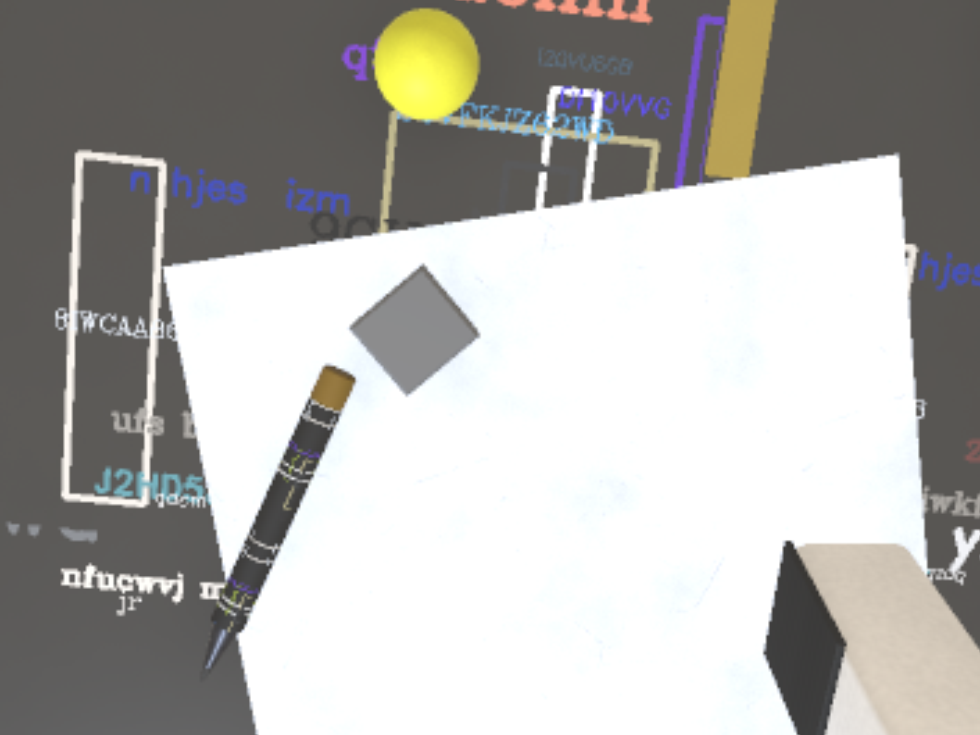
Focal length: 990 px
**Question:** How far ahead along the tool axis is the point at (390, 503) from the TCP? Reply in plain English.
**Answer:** 27.3 cm ahead.

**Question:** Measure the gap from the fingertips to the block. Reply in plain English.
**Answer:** The block is 26.4 cm away.

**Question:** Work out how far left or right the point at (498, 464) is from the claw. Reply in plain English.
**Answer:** Just about 2.9 cm right.

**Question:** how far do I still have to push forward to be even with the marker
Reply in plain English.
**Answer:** That'd be 25.7 cm.

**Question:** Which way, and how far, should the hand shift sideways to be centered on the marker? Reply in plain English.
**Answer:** Looks like 6.2 cm left.

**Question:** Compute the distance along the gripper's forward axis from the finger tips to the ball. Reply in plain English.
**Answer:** That'd be 28.6 cm.

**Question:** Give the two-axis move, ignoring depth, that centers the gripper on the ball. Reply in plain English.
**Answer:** About 0.0 cm right and 2.2 cm up.

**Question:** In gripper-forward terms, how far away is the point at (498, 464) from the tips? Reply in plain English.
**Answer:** It's 27.9 cm.

